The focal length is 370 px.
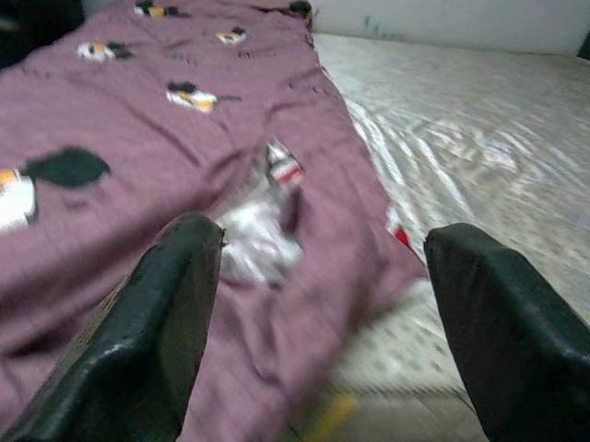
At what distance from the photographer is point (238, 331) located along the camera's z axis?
9.76 inches

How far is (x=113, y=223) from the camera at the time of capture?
28.1cm

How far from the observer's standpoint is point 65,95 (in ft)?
1.977

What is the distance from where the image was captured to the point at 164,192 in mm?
306

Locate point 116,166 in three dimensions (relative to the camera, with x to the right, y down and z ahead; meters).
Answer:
(-0.216, -0.063, 0.448)

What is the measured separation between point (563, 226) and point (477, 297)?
514mm

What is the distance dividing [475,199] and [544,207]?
0.096 meters

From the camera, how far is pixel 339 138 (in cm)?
54.1

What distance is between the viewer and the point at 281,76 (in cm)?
77.1

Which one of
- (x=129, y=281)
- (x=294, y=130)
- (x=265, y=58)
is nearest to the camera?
(x=129, y=281)

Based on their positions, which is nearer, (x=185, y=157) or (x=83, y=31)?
(x=185, y=157)

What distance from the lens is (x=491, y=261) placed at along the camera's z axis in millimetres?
73

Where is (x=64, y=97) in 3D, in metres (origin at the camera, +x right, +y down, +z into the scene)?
(-0.369, -0.195, 0.595)

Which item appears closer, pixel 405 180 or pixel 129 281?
pixel 129 281

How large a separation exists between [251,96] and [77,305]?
0.510 metres

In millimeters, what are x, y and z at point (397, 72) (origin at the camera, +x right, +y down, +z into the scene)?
(276, -396, 1007)

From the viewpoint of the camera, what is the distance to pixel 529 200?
0.529 meters

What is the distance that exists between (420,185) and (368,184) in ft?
0.393

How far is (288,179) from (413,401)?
215mm

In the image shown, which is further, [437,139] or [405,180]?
[437,139]

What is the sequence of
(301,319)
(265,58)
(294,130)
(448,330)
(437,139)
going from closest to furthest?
1. (448,330)
2. (301,319)
3. (294,130)
4. (437,139)
5. (265,58)

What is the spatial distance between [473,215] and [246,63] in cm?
59.8

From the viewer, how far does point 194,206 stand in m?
0.316
